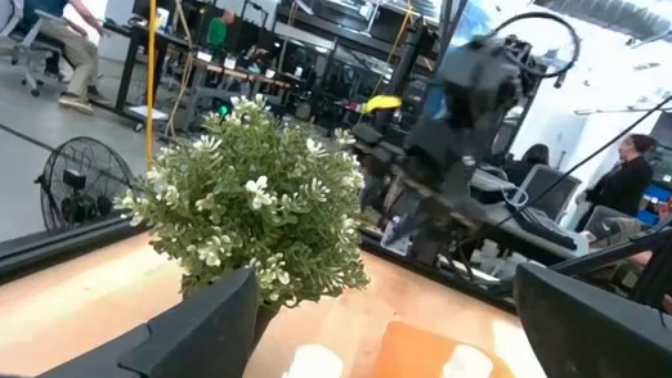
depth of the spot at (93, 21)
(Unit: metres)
3.720 metres or so.
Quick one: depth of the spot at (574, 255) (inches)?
It's 42.5 inches away.
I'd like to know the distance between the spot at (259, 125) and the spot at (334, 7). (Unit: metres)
It's about 4.897 metres.
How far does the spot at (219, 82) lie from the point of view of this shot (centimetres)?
It's about 416.2 centimetres away.
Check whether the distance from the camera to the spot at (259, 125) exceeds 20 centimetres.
yes
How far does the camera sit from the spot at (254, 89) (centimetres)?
Its depth is about 466.9 centimetres.
